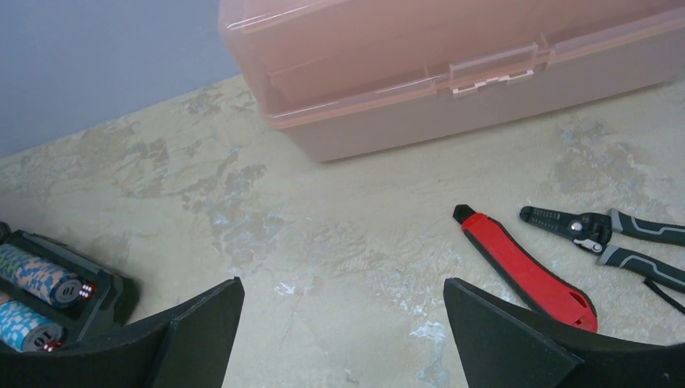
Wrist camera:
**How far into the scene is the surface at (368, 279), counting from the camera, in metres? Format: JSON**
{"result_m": 0.369}

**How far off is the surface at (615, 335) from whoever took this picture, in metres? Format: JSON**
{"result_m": 0.296}

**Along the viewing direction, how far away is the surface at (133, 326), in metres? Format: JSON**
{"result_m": 0.088}

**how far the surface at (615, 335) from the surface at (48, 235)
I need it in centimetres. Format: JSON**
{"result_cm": 71.6}

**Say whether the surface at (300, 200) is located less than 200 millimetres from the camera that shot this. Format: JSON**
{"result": false}

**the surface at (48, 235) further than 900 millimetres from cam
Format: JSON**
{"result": false}

